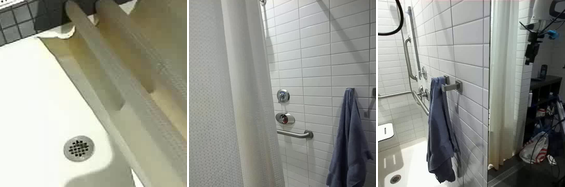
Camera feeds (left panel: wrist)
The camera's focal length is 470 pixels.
**Question:** What is the depth value of point (x=39, y=135)?
**Answer:** The distance between the lens and point (x=39, y=135) is 1.75 m.

**Question:** What is the depth value of point (x=158, y=155)?
**Answer:** The distance between the lens and point (x=158, y=155) is 0.85 m.

**Question:** What is the depth value of point (x=108, y=35)?
**Answer:** The distance between the lens and point (x=108, y=35) is 1.36 m.

**Question:** What is the depth value of point (x=150, y=114)?
**Answer:** The distance between the lens and point (x=150, y=114) is 0.93 m.

**Question:** What is the depth value of point (x=85, y=38)?
**Answer:** The distance between the lens and point (x=85, y=38) is 1.34 m.

**Question:** What is the depth value of point (x=37, y=150)?
**Answer:** The distance between the lens and point (x=37, y=150) is 1.78 m.

